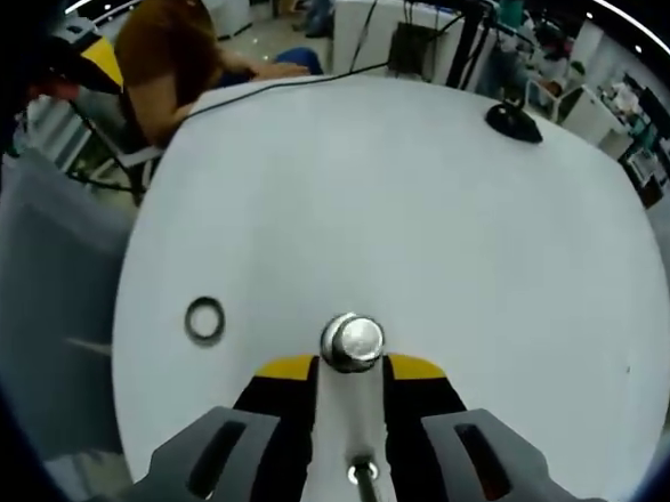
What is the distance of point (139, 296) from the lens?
15.4 cm

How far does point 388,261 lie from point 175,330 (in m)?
0.17

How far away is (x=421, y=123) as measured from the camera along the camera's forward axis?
0.24 m

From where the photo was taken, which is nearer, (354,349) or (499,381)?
(354,349)

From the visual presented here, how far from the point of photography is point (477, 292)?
158 mm

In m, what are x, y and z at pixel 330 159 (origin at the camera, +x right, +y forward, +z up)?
(-0.004, 0.210, 0.084)

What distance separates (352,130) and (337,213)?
0.11 metres

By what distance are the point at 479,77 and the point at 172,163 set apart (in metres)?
1.92

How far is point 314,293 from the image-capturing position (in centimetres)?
15.9

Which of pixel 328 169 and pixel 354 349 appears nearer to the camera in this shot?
pixel 354 349

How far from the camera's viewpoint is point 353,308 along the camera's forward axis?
155mm

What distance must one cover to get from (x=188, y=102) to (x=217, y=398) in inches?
23.75

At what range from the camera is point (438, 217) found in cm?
18.5

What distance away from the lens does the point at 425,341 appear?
0.14 m

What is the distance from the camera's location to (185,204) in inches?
7.52

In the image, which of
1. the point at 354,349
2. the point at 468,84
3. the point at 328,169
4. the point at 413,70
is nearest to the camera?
the point at 354,349

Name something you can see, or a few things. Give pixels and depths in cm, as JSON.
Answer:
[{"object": "bolt", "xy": [353, 341], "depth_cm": 8.3}]

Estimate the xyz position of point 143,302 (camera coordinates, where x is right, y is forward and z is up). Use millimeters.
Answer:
(-160, 151, -43)
